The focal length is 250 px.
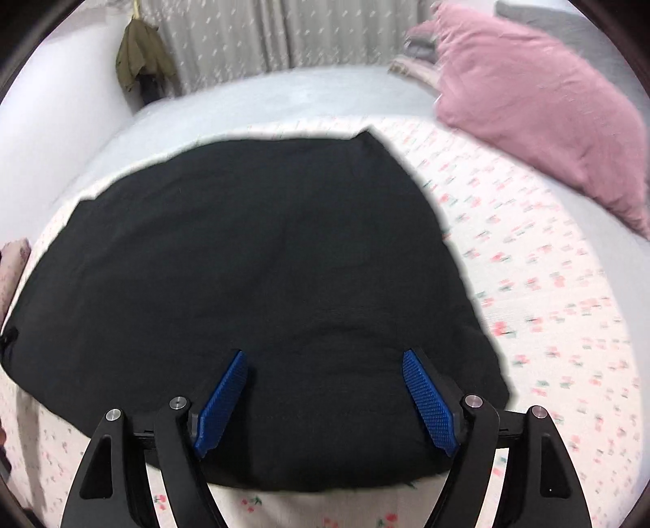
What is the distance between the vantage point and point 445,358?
129 mm

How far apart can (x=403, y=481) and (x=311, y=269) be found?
0.14 metres

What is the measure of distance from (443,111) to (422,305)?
1.409 ft

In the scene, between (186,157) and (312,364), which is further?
(186,157)

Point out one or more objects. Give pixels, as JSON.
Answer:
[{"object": "pink pillow", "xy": [540, 110]}, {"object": "hanging green coat", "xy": [139, 52]}]

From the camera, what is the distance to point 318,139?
0.934 ft

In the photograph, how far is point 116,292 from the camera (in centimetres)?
16.8

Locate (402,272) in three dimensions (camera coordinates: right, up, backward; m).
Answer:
(0.050, 0.007, -0.161)

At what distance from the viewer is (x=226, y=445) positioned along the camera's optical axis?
0.10 meters

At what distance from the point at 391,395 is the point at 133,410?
163 millimetres

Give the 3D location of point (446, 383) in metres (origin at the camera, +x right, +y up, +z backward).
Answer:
(0.046, -0.039, -0.084)

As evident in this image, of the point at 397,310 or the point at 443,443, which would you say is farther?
the point at 397,310

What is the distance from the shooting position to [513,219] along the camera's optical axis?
0.778 ft

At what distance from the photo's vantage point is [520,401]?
131 millimetres

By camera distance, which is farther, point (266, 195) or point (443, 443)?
point (266, 195)

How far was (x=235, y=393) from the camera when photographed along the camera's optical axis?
0.318 feet

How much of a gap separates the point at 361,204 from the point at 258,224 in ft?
0.28

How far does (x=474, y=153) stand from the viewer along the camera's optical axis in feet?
1.06
